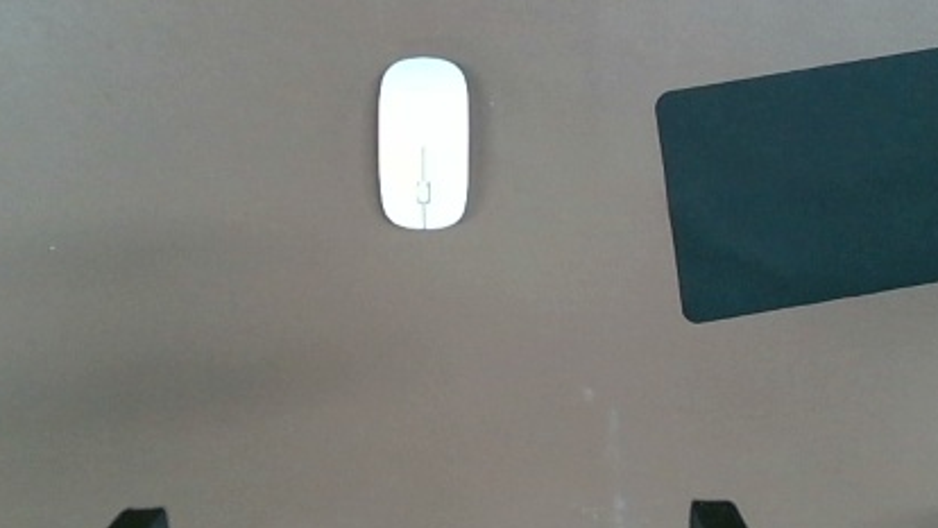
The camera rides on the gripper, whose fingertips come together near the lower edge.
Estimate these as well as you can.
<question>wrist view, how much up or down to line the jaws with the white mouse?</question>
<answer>up: 3.6 in</answer>
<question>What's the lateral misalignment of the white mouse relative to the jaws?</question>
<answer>left: 1.3 in</answer>
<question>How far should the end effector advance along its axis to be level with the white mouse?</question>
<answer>approx. 16.0 in</answer>
